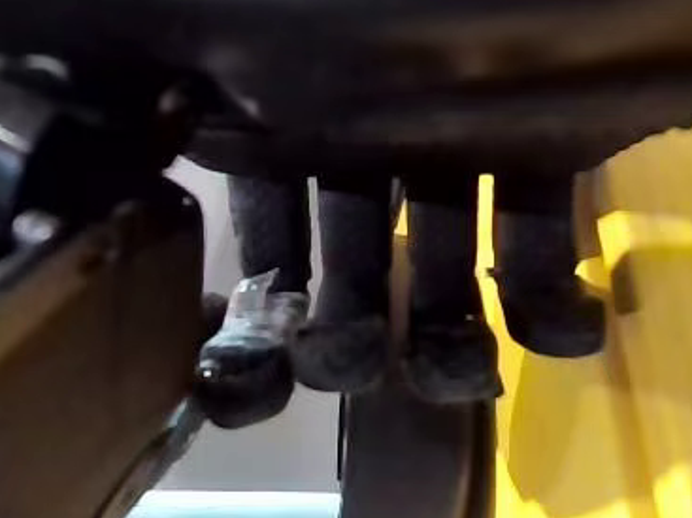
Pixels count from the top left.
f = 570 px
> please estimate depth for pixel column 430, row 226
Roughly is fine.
0.11 meters from the camera.
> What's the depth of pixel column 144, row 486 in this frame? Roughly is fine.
It's roughly 0.07 meters from the lens.
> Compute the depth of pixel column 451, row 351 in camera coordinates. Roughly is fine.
About 0.10 meters from the camera.
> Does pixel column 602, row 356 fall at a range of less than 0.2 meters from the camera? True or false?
True.
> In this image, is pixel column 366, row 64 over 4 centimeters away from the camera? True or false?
True.
